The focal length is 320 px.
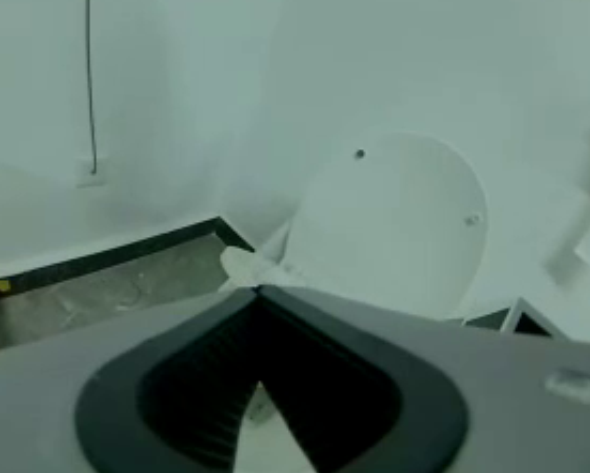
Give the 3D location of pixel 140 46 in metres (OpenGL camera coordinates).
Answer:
(-0.375, 0.448, -0.627)

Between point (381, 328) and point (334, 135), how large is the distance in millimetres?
968

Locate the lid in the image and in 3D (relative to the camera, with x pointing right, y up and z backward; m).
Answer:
(396, 223), at (0.202, 0.021, -0.652)

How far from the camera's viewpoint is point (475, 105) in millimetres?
743

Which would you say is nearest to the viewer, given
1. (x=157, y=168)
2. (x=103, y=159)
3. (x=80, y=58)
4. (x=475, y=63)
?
(x=80, y=58)

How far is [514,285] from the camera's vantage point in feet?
2.756

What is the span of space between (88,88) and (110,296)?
0.668 m

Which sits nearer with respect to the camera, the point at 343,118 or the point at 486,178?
the point at 486,178

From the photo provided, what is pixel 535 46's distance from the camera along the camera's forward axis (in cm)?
61.0

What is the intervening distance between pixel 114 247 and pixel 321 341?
1.114 meters

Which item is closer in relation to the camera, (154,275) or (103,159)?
(103,159)

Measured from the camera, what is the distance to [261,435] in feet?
2.616

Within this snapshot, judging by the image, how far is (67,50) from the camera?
0.506 metres

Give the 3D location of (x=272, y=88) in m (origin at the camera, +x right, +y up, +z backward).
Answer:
(-0.070, 0.513, -1.049)

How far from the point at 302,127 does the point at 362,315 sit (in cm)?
102.0

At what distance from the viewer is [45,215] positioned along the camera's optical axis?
746 millimetres

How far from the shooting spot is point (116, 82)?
2.131 ft

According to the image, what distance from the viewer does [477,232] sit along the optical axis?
23.04 inches
